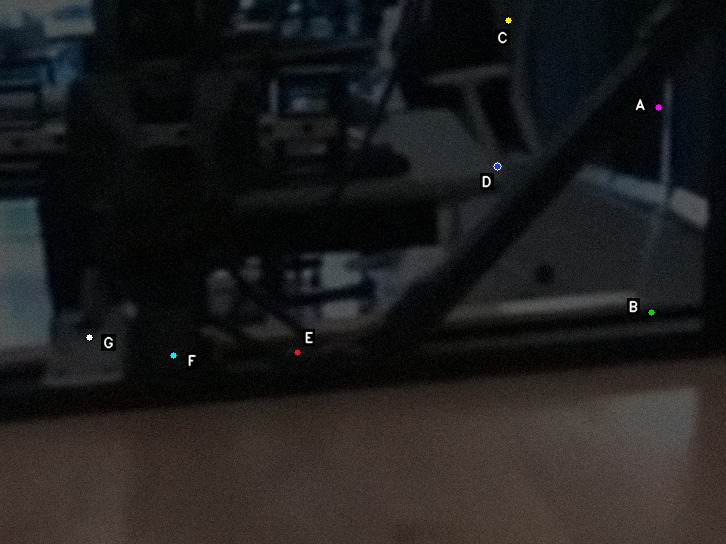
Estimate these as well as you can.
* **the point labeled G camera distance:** 0.808 m
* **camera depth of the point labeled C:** 3.926 m
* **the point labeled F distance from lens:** 0.755 m
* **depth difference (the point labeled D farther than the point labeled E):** 0.463 m
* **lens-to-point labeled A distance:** 0.748 m
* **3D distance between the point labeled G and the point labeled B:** 0.375 m
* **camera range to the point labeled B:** 0.830 m
